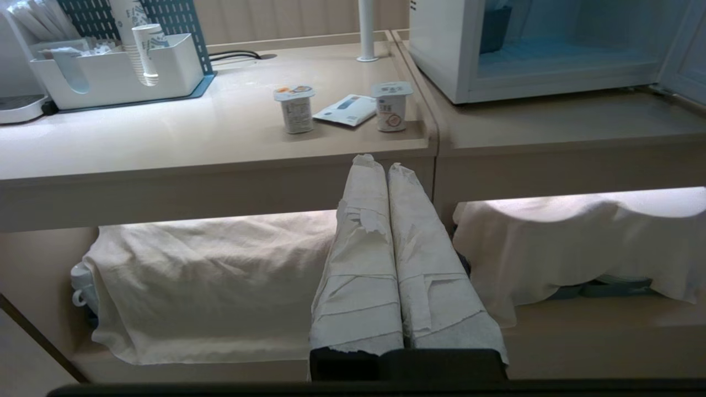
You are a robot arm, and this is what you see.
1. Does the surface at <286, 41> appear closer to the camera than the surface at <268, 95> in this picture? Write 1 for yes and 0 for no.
0
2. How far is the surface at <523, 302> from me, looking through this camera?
835 mm
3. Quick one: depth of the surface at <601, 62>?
599 mm
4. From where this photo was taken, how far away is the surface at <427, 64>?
707 mm
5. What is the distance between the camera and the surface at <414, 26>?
767 mm
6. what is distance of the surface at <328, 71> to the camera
842 mm
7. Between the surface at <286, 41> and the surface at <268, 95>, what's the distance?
400 mm
